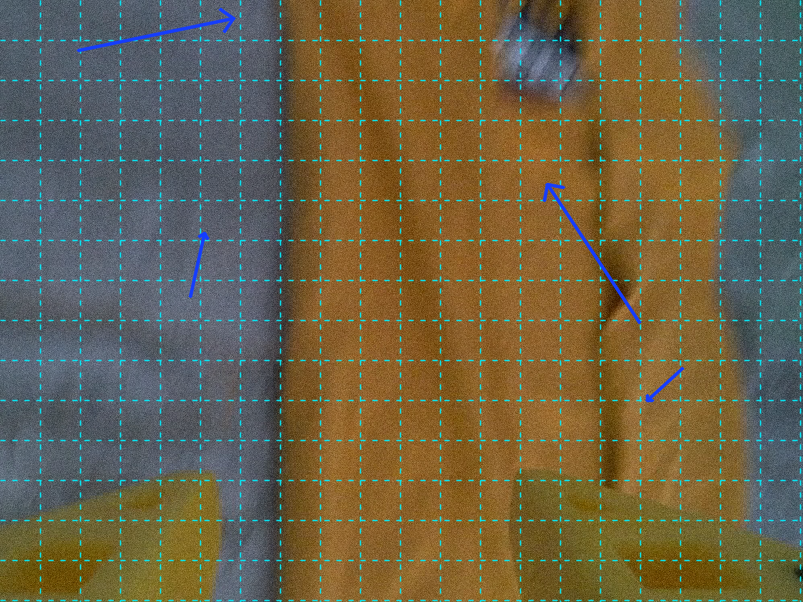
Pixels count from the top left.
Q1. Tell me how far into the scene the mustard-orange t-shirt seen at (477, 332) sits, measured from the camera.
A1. 26.5 centimetres

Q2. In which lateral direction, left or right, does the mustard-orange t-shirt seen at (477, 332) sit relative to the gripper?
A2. Right

